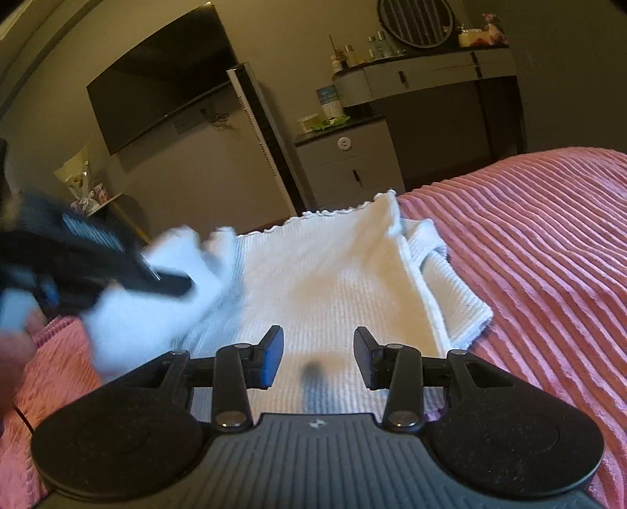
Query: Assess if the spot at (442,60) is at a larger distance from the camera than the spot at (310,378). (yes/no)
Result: yes
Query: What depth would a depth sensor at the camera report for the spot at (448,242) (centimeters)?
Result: 26.0 cm
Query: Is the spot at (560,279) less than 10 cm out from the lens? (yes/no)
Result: no
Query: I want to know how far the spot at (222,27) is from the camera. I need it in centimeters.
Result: 112.9 cm
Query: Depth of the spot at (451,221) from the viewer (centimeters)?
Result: 28.3 cm
